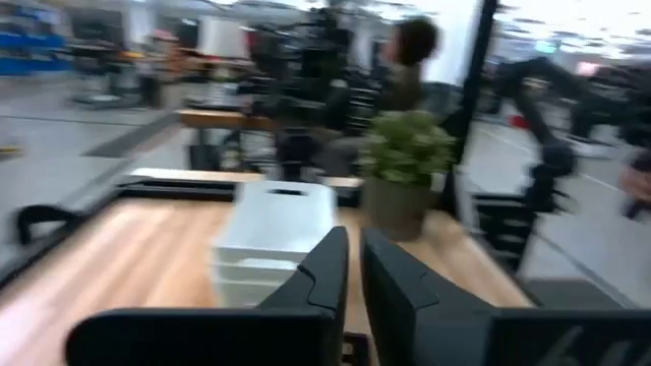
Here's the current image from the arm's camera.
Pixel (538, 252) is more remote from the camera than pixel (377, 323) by 2.12 meters.
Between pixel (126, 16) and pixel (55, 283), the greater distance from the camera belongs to pixel (126, 16).
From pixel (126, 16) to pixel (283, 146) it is 5.12 meters.
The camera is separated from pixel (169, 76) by 4.78 meters.
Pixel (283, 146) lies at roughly 0.68 meters from the camera.
